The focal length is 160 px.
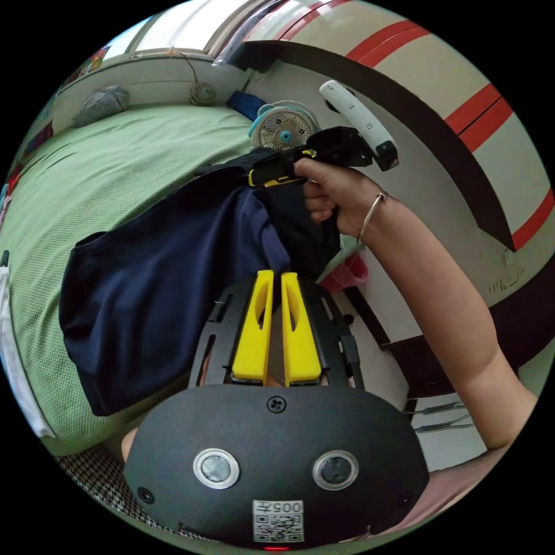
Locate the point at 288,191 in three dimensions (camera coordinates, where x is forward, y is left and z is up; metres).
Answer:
(0.323, -0.017, 0.195)

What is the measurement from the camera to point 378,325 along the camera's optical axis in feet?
3.942

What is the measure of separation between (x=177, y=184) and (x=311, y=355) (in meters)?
0.477

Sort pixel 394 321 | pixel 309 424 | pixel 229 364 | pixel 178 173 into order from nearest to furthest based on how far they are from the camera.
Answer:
pixel 309 424 < pixel 229 364 < pixel 178 173 < pixel 394 321

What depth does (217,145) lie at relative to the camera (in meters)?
0.457

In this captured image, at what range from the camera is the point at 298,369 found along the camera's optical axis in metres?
0.065

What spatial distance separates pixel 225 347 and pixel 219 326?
0.013 meters

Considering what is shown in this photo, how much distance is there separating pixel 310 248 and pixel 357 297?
3.647 feet

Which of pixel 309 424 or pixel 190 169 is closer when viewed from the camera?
pixel 309 424

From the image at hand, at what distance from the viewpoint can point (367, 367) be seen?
3.608ft

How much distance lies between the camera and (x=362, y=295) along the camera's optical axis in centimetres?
121.5

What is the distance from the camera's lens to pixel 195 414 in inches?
1.62

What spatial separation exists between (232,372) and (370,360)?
147.3 cm

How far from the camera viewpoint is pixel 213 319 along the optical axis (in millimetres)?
81

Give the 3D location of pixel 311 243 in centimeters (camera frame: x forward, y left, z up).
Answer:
(30.5, -6.0, 7.2)

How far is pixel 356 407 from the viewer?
0.045 metres

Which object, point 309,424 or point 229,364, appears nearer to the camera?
point 309,424

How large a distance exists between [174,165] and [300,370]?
564 mm

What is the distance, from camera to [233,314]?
8.4 centimetres

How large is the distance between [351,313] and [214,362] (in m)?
1.318

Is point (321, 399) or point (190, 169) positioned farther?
point (190, 169)

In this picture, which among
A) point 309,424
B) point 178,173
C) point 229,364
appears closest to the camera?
point 309,424

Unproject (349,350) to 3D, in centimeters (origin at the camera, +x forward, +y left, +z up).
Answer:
(7.1, -3.4, -3.4)
